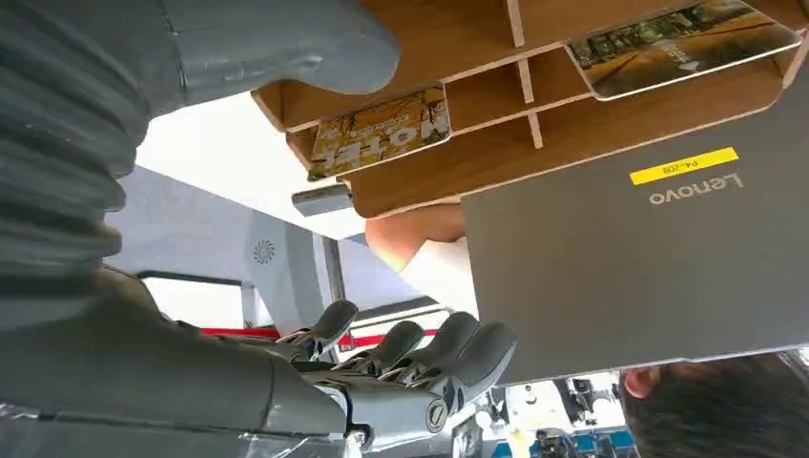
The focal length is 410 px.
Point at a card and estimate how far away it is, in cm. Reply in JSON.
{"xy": [397, 128], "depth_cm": 15.3}
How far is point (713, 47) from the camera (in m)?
0.125
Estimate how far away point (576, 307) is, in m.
0.307
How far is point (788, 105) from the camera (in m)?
0.314
